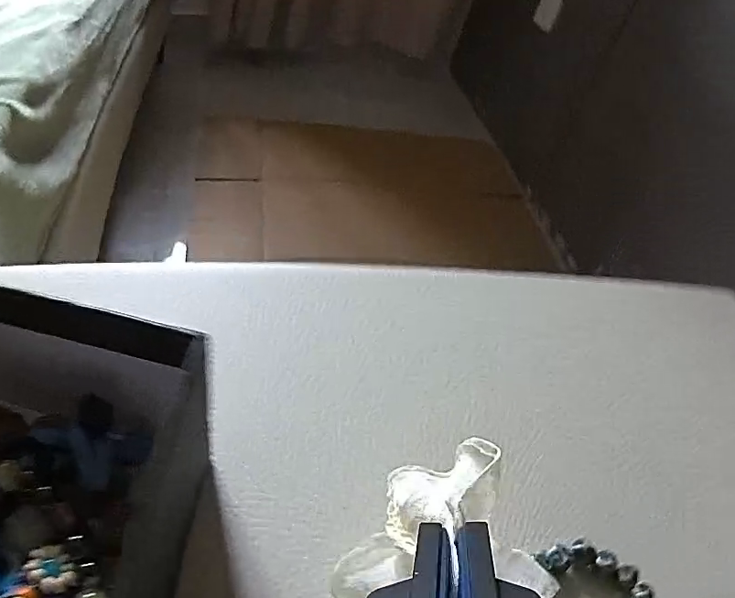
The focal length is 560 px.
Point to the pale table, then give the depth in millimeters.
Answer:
(445, 353), 216 millimeters

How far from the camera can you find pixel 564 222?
1.034 m

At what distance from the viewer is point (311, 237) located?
3.057 feet

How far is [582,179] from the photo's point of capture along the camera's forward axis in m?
0.977

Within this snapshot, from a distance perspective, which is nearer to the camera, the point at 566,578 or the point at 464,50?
the point at 566,578

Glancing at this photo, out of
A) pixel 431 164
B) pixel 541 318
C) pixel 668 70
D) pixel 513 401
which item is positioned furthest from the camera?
pixel 431 164

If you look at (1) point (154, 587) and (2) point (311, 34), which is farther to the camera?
(2) point (311, 34)

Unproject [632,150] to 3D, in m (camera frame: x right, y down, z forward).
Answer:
(0.428, -0.262, 0.846)

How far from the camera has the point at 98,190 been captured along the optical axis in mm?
651

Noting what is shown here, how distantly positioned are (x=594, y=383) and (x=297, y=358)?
12.2cm

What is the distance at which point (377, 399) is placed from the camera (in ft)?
0.637

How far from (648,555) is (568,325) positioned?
0.109 meters

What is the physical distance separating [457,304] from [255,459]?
0.110 metres

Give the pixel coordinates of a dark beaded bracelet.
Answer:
[619, 581]

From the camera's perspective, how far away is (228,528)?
0.498 feet

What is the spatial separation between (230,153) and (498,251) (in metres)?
0.550

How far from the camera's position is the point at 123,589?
0.085 meters

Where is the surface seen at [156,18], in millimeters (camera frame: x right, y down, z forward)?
(-428, -565, 967)

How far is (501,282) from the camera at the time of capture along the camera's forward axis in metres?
0.252
